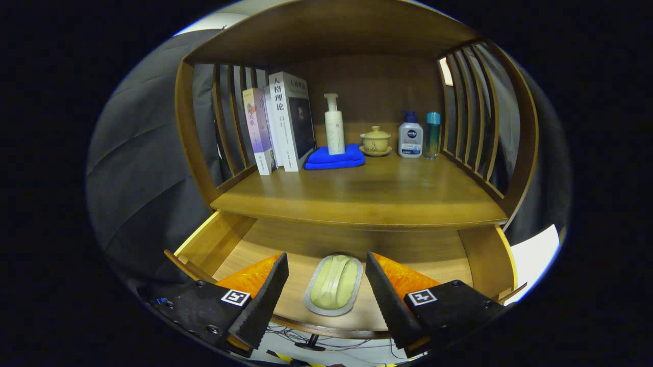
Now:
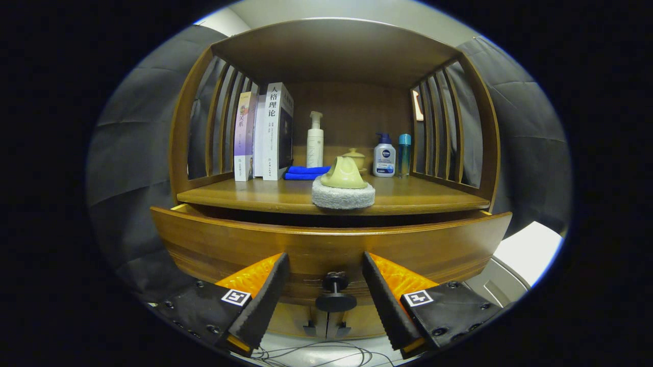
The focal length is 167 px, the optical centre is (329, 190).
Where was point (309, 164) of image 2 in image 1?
[330, 148]
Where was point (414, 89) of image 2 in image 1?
[441, 60]
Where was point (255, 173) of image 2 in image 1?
[277, 164]
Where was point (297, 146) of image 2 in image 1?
[319, 125]
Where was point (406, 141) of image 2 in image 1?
[434, 121]
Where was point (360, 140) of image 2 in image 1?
[384, 115]
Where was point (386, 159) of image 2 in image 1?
[412, 139]
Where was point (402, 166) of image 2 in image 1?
[430, 147]
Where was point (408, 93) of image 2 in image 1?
[435, 62]
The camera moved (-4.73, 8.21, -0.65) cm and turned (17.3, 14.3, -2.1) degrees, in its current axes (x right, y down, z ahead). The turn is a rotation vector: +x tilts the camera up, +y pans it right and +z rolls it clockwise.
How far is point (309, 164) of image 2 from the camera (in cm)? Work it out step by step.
In image 1: (330, 148)
Lens distortion: too large to triangulate
Depth by eye ≈ 42.3 cm
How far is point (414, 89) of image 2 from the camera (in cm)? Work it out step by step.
In image 1: (441, 60)
Lens distortion: too large to triangulate
Depth by eye ≈ 42.5 cm
